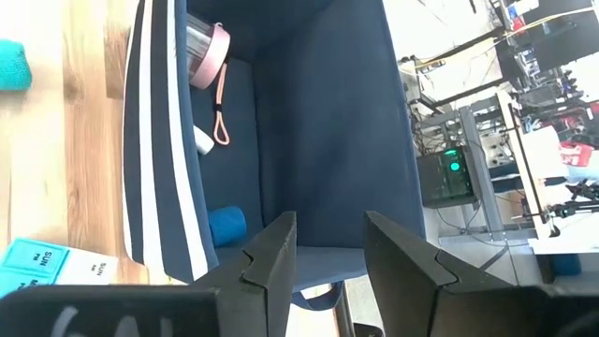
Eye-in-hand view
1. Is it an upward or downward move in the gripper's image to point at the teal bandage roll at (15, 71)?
The answer is up.
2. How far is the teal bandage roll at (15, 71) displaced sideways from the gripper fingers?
From here, 291 mm left.
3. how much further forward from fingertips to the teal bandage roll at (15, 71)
Roughly 215 mm ahead of the tips.
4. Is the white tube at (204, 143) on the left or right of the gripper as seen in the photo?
Pretty sure it's left.
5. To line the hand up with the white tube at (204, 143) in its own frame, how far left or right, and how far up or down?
Move the gripper 152 mm left and 63 mm down.
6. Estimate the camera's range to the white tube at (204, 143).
I'd say 444 mm.
